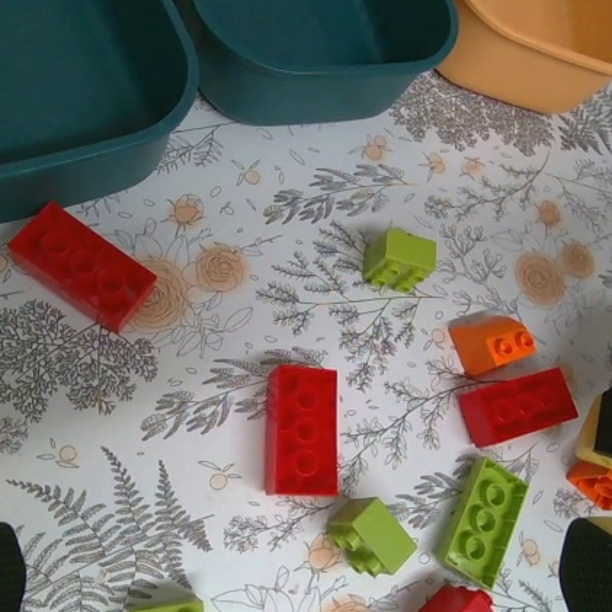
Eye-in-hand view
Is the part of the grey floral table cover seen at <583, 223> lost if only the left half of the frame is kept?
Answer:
yes
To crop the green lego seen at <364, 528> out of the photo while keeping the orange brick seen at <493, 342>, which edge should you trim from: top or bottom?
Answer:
bottom
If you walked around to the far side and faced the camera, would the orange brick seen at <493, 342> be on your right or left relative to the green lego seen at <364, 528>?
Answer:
left
